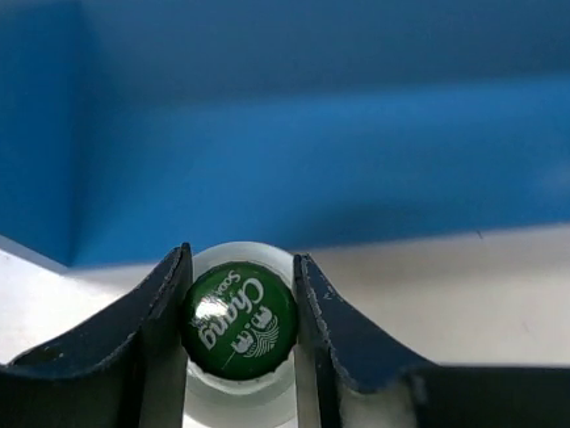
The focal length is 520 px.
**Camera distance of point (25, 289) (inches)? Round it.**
12 inches

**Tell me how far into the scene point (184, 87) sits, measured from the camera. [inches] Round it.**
14 inches

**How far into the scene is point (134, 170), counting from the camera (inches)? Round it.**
13 inches

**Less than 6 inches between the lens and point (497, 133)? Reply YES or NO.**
NO

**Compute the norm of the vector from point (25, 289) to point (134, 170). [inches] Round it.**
4 inches

